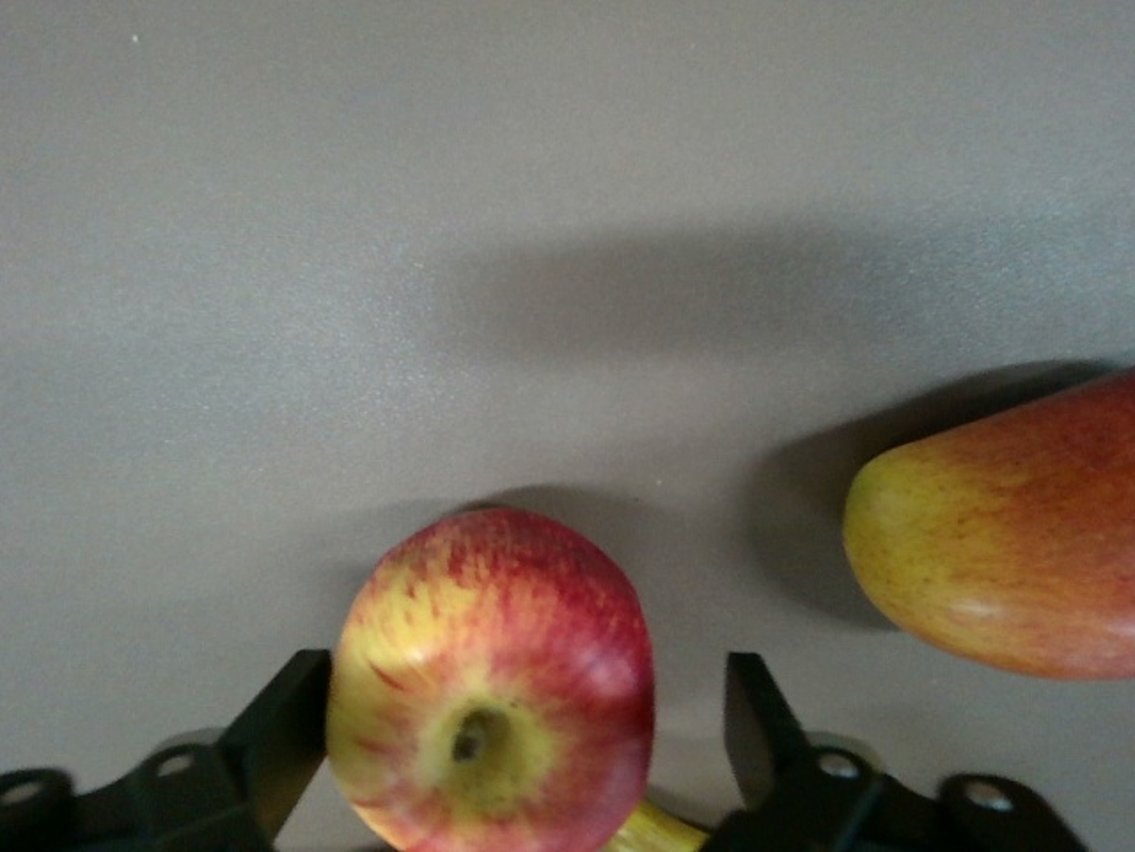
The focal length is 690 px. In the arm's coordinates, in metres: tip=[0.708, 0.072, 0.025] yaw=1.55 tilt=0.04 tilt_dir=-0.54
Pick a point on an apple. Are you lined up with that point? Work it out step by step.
Apple: at (493, 684)
Going straight down, the gripper lands at: (530, 693)
Offset right in the image ≈ -0.003 m
Offset up in the image ≈ 0.019 m
Image right, in the arm's axes = (cos(yaw), sin(yaw)) = (cos(1.55), sin(1.55)) = (0.021, 1.000)
Image up, in the arm's axes = (-sin(yaw), cos(yaw)) = (-1.000, 0.021)
Move = offset right * image right + offset up * image up = -0.003 * (0.021, 1.000) + 0.019 * (-1.000, 0.021) = (-0.019, -0.003) m
Target = tip + move = (0.708, 0.072) + (-0.019, -0.003) = (0.689, 0.069) m
Length of the move = sqrt((-0.019)^2 + (-0.003)^2) = 0.019 m
Lined up (within 0.02 m)? 0.019 < 0.02, so yes
